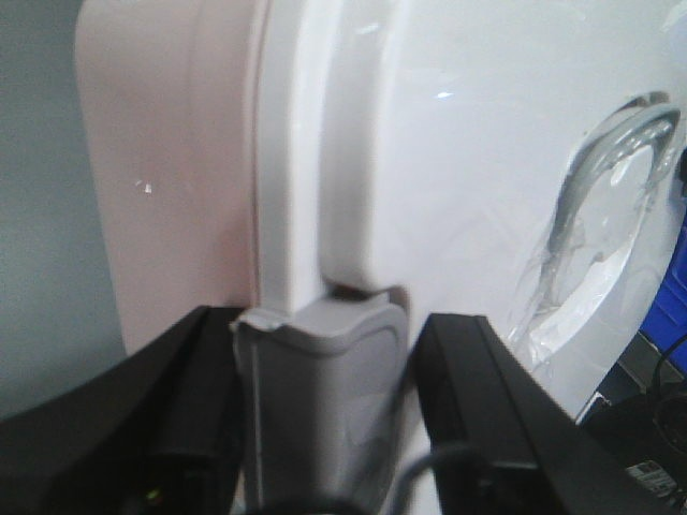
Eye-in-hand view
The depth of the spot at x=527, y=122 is 13.0 centimetres.
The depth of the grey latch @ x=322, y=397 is 9.1 centimetres.
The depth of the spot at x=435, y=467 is 9.2 centimetres.
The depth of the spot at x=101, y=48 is 9.9 centimetres.
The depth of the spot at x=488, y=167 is 12.1 centimetres.
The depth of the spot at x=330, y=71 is 8.1 centimetres.
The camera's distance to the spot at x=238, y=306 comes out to 10.4 centimetres.
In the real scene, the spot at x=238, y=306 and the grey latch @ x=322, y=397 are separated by 2.5 centimetres, point to point.
